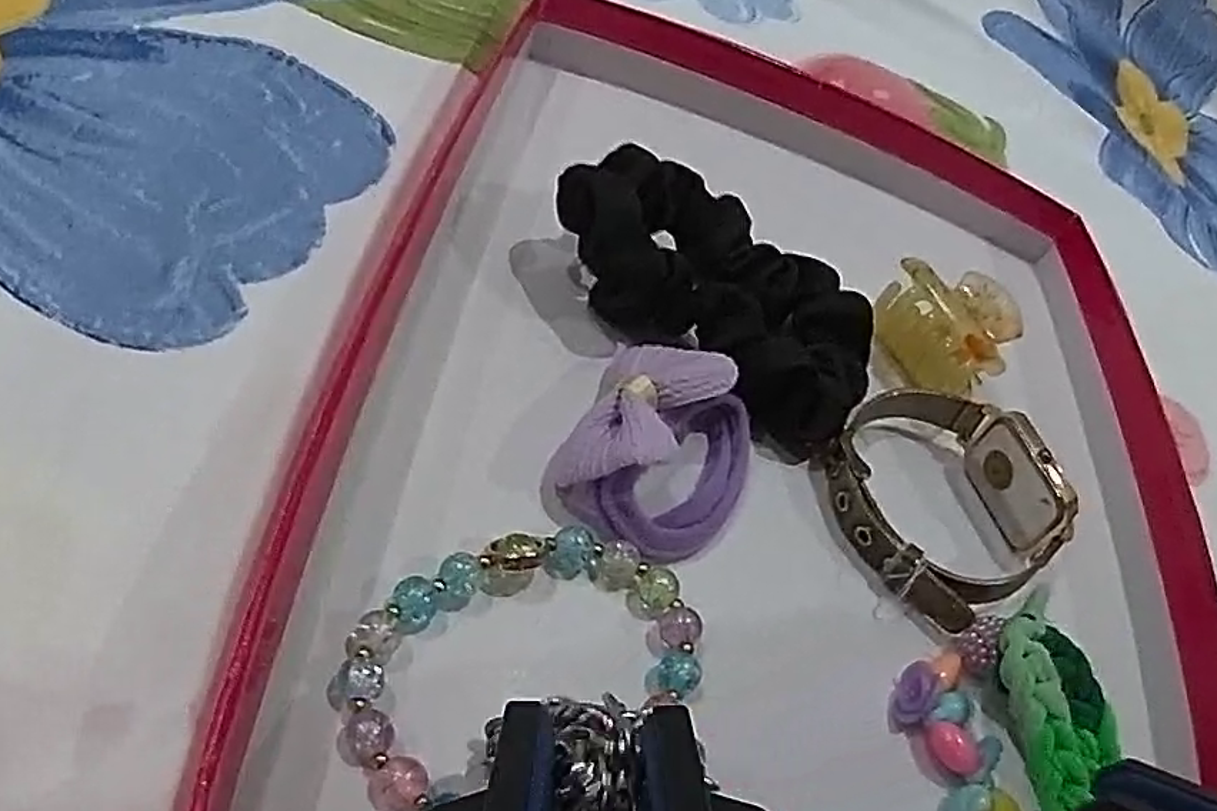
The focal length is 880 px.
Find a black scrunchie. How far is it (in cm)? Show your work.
Location: (769, 306)
Edges: (559, 184), (864, 398)
Apparent span = sqrt((864 - 559)^2 + (398 - 184)^2) = 373 px
Real span: about 8.8 cm
Distance = focal length * real span / apparent span = 880 * 8.8 / 373 = 20.8 cm
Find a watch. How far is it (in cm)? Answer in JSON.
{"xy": [1014, 474], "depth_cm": 20.4}
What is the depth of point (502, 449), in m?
0.17
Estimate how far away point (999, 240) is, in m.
0.29
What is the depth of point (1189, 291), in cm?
33.9
